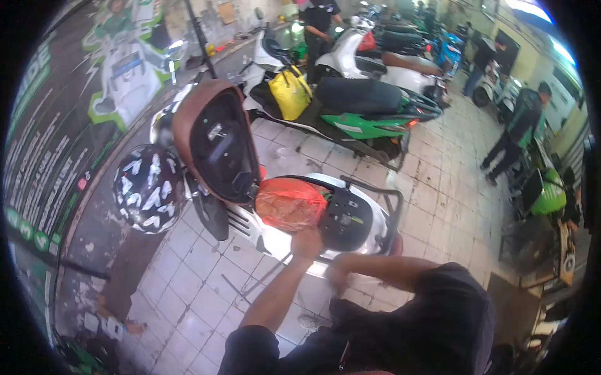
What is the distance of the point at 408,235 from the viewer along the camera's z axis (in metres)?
1.42

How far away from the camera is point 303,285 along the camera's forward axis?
1.41 metres

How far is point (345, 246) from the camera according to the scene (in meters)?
0.73

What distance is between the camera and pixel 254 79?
136.6 cm

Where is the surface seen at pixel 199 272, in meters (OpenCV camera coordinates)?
(-0.857, 0.729, 1.378)

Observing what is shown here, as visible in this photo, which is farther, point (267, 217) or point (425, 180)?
point (425, 180)

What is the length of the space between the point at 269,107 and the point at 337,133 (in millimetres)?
679

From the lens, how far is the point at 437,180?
68.32 inches

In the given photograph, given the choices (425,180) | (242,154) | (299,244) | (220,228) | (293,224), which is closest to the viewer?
(299,244)

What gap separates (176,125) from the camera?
0.48 m

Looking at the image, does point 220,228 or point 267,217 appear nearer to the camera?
point 267,217

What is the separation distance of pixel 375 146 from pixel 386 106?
0.42 m

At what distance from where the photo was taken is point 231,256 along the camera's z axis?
145.1cm

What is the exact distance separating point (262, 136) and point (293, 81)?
71.3 cm

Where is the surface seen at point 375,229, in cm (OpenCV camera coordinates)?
(31.4, 17.7, 75.7)

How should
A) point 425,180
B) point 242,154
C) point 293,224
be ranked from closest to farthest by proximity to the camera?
point 293,224 < point 242,154 < point 425,180

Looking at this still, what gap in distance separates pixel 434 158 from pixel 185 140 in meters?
2.48

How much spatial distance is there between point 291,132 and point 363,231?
1.46 meters

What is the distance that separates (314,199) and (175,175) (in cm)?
54.0

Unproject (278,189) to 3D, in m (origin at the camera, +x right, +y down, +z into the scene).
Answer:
(-0.095, 0.007, 0.846)

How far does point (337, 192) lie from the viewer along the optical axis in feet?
2.69

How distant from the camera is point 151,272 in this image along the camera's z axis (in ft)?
4.38
